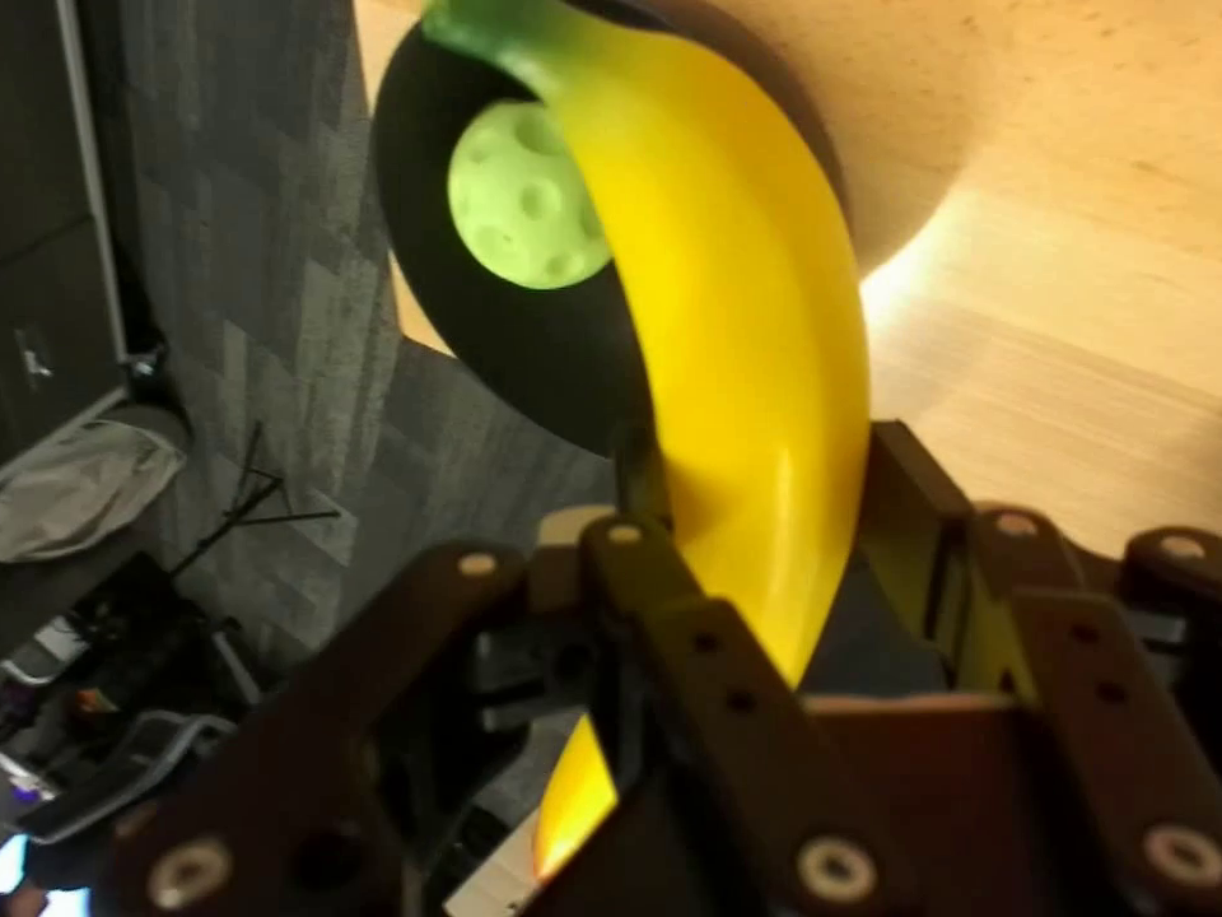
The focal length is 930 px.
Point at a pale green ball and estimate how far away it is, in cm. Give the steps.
Position in the image: (523, 203)
Opposite edges: (482, 111), (553, 289)
Size in the image = sqrt((553 - 482)^2 + (289 - 111)^2) = 192 px
Real size ≈ 6.4 cm
Depth = focal length * real size / size in the image = 930 * 6.4 / 192 = 31.0 cm
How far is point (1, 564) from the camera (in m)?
2.479
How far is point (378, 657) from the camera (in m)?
0.103
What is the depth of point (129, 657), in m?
3.470
